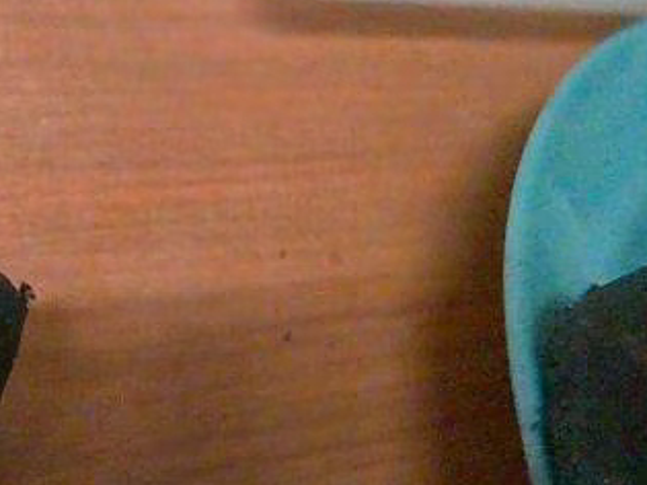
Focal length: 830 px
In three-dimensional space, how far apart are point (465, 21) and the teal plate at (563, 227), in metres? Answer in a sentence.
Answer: I get 0.079 meters.
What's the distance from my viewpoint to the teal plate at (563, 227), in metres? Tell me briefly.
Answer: Roughly 0.117 meters from the viewpoint.
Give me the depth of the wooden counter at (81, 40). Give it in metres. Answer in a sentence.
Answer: The depth is 0.149 meters.
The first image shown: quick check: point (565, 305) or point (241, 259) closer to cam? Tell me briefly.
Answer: Point (565, 305), it seems.
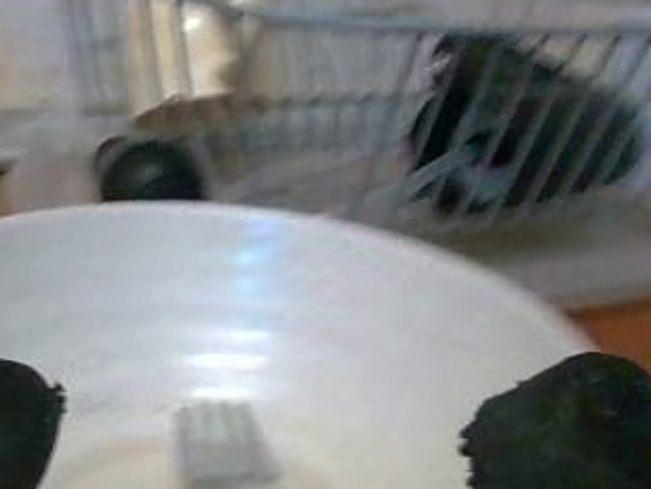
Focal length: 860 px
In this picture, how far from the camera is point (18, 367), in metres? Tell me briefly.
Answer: 0.094 meters from the camera.
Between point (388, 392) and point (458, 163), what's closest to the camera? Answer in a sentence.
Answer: Point (388, 392) is nearer.
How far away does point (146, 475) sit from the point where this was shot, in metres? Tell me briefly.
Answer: About 0.214 meters.
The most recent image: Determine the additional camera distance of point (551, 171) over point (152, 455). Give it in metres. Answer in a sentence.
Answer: Point (551, 171) sits 0.225 meters further back.
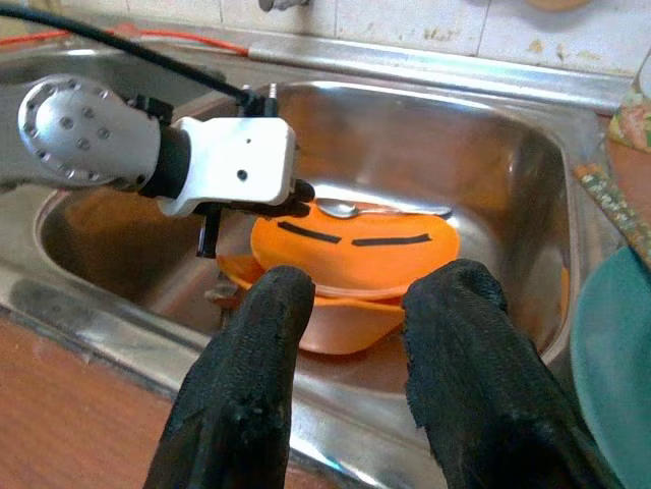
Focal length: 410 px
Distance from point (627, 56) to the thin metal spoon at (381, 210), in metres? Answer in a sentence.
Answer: The distance is about 0.304 meters.
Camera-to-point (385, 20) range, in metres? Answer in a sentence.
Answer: Point (385, 20) sits about 0.511 meters away.
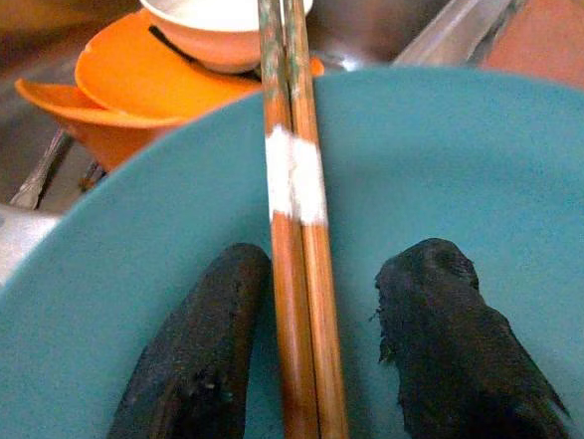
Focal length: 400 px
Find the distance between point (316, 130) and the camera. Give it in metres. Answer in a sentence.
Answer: Its depth is about 0.113 meters.
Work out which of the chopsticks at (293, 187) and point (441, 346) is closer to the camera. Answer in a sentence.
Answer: The nearer one is point (441, 346).
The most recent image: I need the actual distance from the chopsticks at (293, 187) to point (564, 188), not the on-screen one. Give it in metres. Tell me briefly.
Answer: Around 0.083 meters.
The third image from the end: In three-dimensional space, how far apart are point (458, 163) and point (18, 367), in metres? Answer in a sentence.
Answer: My estimate is 0.355 meters.
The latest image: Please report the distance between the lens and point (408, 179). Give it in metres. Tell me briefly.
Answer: 0.120 meters or so.
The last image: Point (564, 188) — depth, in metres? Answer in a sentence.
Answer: I'd say 0.119 meters.
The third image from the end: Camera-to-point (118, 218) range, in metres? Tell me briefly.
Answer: Close to 0.241 meters.
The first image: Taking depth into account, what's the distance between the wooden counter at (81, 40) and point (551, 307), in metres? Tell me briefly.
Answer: About 0.097 meters apart.
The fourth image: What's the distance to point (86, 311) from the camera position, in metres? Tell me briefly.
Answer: Roughly 0.084 meters.
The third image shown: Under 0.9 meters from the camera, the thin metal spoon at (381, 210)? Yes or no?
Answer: yes
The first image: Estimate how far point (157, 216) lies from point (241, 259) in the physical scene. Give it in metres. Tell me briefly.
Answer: Best guess: 0.015 meters.
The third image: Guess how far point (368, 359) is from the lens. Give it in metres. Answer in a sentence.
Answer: I'd say 0.351 meters.
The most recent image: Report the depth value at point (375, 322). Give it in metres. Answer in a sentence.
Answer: I'd estimate 0.102 meters.
